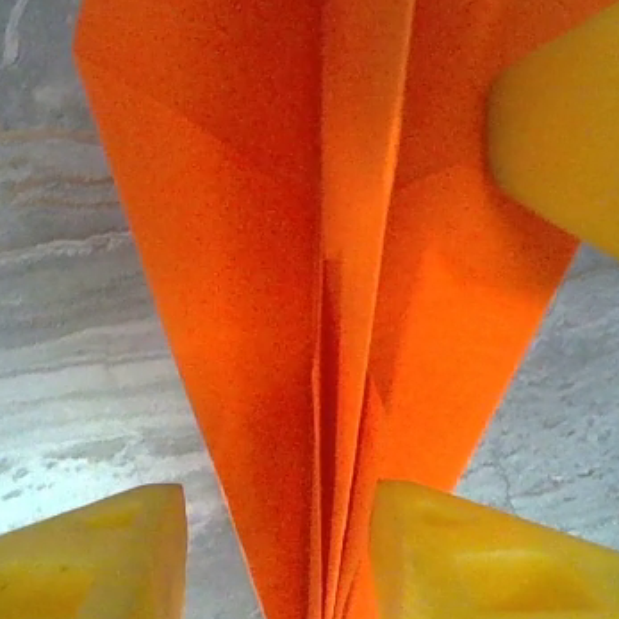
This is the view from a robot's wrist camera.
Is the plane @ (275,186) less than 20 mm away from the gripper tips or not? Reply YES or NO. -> NO
